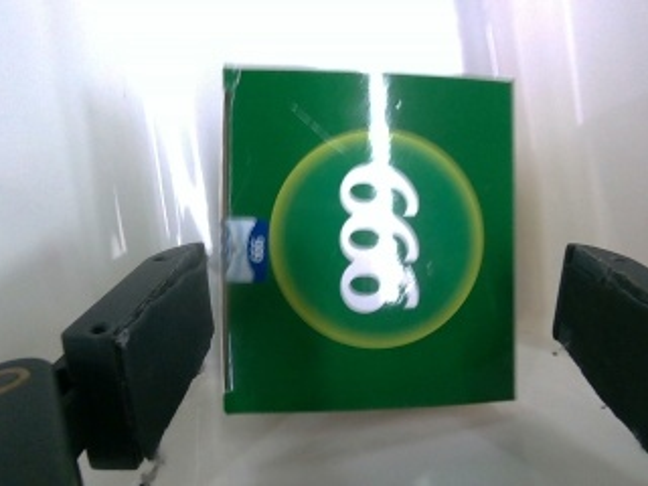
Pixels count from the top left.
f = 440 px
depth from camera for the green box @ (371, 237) 112 mm
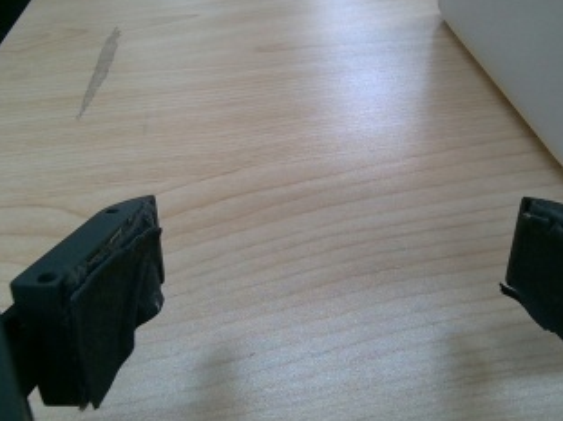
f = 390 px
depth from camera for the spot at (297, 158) 165 mm
